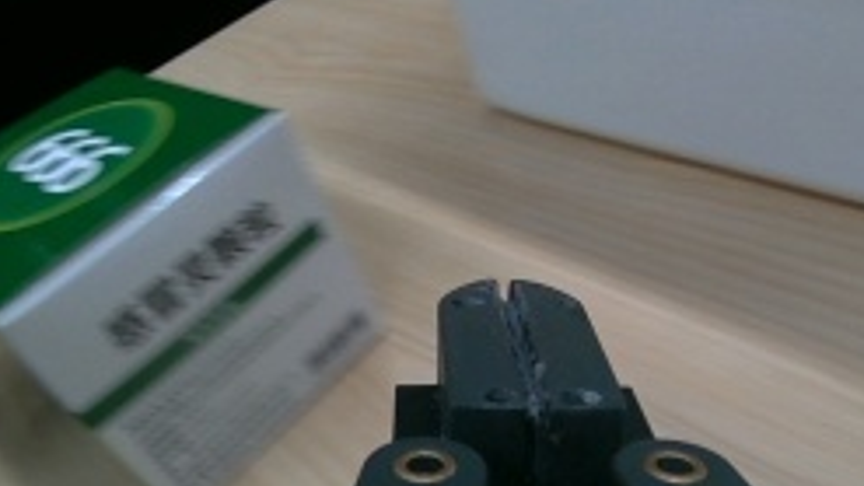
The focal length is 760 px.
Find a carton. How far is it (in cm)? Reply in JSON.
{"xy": [141, 260], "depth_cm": 15.8}
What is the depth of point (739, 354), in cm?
18.2
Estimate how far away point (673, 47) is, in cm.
21.0
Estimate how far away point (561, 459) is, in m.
0.076
